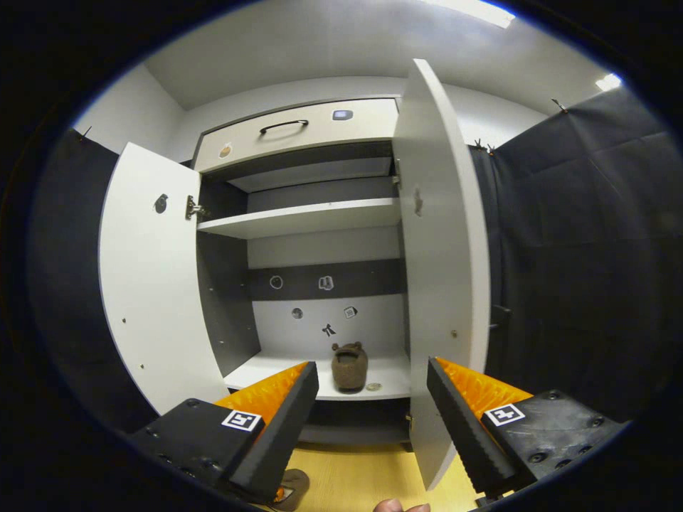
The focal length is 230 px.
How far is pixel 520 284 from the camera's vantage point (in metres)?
0.866

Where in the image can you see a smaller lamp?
(606, 82)

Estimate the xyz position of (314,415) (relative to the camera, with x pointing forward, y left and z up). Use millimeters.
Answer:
(546, 102, -561)

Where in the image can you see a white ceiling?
(309,50)

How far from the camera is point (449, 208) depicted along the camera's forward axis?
0.595 feet

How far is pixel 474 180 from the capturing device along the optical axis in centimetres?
14.8

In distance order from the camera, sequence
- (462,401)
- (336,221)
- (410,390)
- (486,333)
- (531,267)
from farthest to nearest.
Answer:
1. (531,267)
2. (336,221)
3. (410,390)
4. (486,333)
5. (462,401)

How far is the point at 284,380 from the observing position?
112 mm

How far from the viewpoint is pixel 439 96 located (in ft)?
0.512

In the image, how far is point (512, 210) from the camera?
92.5 centimetres

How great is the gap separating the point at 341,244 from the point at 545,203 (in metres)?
0.912

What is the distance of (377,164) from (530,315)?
3.347 feet

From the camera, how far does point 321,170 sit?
0.617 metres

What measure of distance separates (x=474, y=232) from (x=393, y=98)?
51.3 cm

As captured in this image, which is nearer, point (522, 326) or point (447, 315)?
point (447, 315)

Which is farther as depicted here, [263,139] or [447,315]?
[263,139]

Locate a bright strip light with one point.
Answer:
(469, 11)

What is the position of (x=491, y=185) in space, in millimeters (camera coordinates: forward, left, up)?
(1038, -842, 466)

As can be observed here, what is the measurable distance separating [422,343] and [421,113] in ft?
1.166

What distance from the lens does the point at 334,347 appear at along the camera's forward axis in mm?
684
